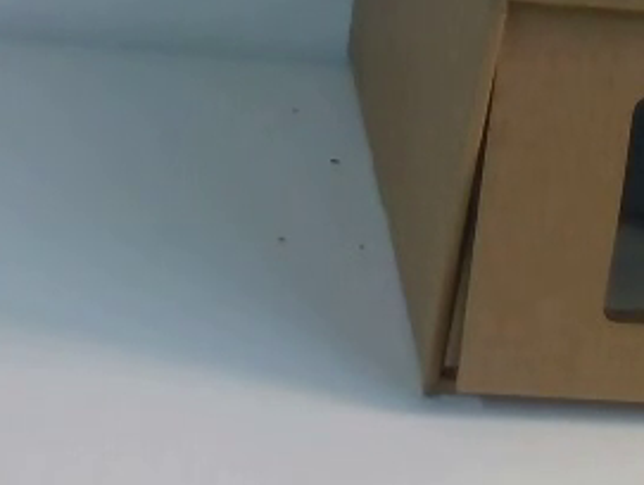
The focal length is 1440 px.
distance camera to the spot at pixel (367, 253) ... 57.2 centimeters
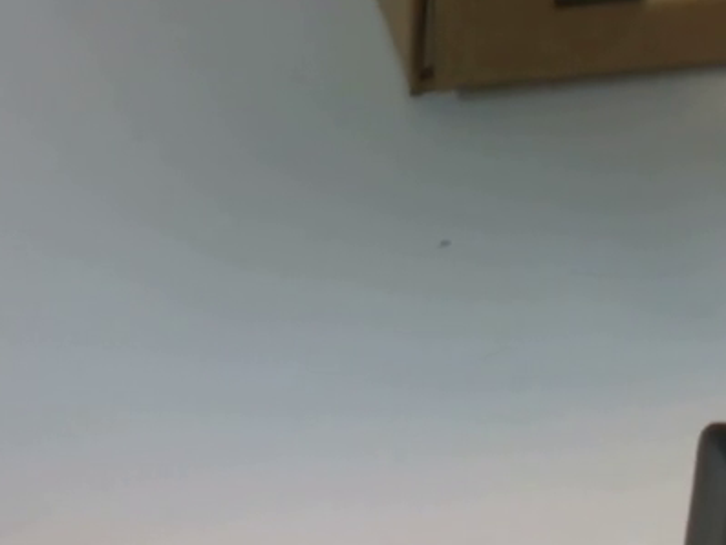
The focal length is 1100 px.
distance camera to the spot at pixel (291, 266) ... 36.9 centimeters
